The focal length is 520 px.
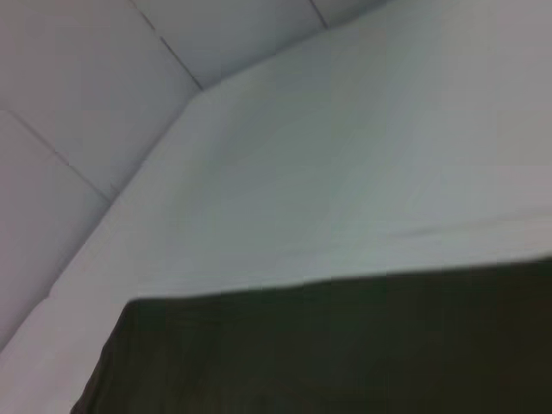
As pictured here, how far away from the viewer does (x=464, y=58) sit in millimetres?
611

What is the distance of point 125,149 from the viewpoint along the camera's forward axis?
3.590 ft

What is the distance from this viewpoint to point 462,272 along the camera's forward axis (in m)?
0.382

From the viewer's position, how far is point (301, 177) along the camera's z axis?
2.098 feet

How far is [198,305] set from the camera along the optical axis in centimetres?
57.4

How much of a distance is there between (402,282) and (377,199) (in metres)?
0.121

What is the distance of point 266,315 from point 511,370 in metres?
0.234

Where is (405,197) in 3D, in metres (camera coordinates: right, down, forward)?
(0.116, -0.011, 0.487)

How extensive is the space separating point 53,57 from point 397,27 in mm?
630

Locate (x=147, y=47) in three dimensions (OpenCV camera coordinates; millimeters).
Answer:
(-291, -354, 1151)

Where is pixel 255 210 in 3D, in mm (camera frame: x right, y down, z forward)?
(-31, 2, 652)

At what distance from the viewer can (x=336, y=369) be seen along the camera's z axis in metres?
0.389

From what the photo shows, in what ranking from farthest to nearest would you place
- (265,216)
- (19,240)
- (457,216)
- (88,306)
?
(19,240), (88,306), (265,216), (457,216)

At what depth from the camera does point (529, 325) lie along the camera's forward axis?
1.050ft

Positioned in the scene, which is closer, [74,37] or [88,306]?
[88,306]

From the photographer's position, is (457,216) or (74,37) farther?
(74,37)

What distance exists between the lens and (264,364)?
0.442 m

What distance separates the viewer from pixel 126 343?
1.998ft

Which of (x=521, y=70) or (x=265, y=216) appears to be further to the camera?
(x=265, y=216)

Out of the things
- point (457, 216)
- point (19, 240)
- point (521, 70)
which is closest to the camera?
point (457, 216)

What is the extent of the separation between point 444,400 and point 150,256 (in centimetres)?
52.7

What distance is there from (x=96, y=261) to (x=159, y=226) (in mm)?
146

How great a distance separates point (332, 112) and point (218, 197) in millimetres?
200
